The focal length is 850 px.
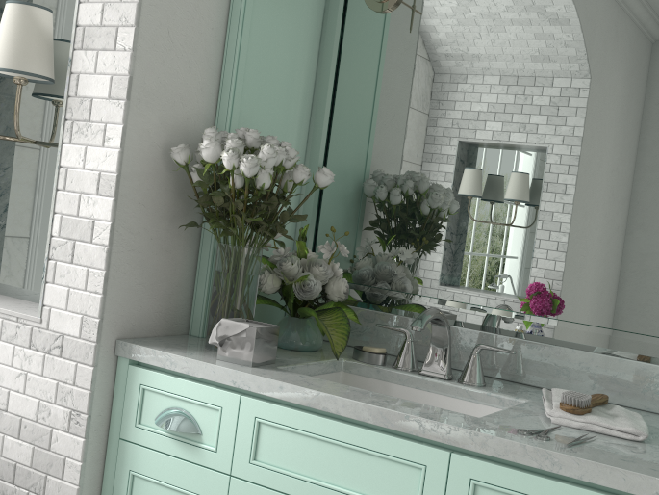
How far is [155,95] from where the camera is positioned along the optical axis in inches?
96.5

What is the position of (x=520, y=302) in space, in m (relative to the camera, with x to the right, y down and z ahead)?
(0.58, 0.17, 2.55)

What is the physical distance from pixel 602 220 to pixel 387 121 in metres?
0.80

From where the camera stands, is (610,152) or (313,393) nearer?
(313,393)

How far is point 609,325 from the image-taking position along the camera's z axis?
94.6 inches

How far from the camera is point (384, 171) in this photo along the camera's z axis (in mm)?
2831

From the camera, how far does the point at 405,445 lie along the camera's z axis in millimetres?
1942

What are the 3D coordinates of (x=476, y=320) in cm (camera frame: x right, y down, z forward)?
(46, 22, 261)

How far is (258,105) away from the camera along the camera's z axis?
274 cm

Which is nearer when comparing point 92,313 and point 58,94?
point 92,313

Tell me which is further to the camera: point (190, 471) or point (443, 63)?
point (443, 63)

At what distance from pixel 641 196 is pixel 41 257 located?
1.86 m

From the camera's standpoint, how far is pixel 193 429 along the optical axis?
2.28 metres

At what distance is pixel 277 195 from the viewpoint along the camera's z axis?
2497 millimetres

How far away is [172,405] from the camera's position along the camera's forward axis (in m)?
2.34

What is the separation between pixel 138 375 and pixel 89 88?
81cm

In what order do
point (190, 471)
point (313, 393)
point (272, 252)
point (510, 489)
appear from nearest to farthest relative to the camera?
point (510, 489)
point (313, 393)
point (190, 471)
point (272, 252)

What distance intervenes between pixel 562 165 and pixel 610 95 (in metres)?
0.24

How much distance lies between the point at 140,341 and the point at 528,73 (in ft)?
4.58

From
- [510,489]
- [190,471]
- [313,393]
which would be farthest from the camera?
[190,471]

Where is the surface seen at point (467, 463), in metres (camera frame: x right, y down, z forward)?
(0.30, 0.48, 1.86)

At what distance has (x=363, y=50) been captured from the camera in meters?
2.89

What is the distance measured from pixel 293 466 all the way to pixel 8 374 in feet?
3.25
